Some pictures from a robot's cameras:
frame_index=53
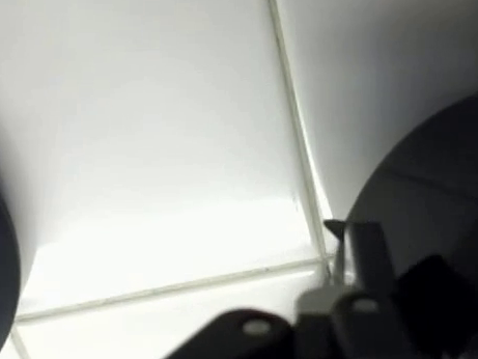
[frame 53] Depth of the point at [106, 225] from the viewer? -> ~10.0 in
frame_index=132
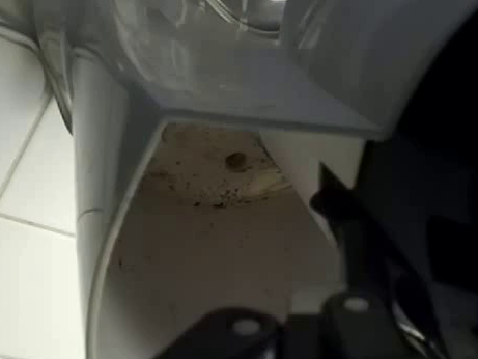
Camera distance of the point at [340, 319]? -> ~4.8 in
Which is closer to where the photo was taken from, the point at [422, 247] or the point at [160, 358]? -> The point at [160, 358]
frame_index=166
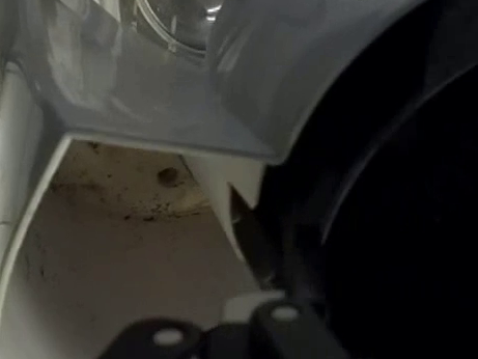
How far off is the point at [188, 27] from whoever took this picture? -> ~16.5 in
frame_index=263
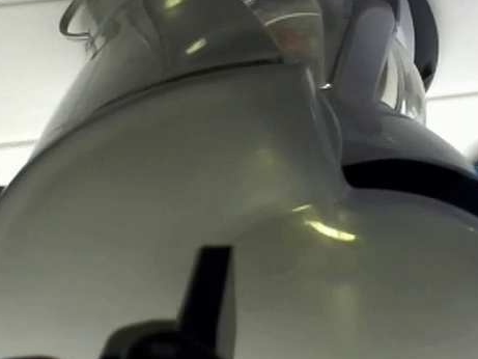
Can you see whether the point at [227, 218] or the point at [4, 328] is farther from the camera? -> The point at [4, 328]
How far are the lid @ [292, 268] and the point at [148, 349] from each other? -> ~6.2 in
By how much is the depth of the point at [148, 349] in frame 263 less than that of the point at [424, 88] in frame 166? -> 1.8 in
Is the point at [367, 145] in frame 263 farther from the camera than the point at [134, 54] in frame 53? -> Yes
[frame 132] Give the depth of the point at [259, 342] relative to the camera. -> ~4.6 in
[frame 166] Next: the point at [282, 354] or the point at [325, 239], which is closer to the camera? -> The point at [282, 354]
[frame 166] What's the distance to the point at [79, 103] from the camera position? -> ~7.0 in
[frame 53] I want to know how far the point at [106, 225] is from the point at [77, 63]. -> ~2.2 in
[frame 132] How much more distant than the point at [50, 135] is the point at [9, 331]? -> ~2.8 in
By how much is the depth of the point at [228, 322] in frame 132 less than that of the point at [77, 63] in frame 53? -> 4.1 in
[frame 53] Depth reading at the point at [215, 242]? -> ~10.2 in
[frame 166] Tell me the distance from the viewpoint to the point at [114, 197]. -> ~17.2 in
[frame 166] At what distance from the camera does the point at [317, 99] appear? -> ~6.6 in
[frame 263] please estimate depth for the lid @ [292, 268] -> ~10.6 in
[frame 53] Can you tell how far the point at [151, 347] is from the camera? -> ~11.1 in
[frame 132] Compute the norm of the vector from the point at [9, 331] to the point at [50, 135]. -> ~6.2 in
